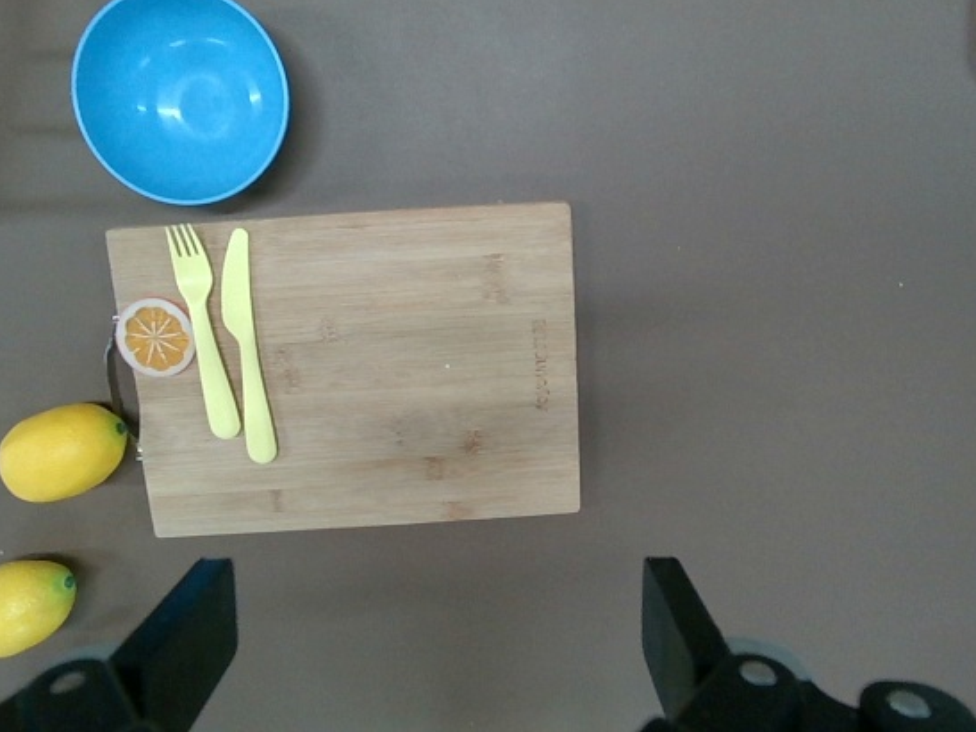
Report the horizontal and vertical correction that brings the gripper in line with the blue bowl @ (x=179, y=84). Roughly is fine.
Left by 20 cm and up by 19 cm

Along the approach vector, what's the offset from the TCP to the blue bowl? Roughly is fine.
Approximately 32 cm

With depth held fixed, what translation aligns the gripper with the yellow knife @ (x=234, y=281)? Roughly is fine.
Left by 17 cm and up by 5 cm

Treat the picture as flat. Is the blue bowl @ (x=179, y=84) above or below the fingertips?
Above

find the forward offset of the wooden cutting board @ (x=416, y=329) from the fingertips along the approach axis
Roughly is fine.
Approximately 34 cm

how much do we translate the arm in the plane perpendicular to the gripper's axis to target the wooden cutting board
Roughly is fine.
Left by 4 cm and up by 2 cm

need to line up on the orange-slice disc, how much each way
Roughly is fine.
Left by 23 cm and up by 2 cm

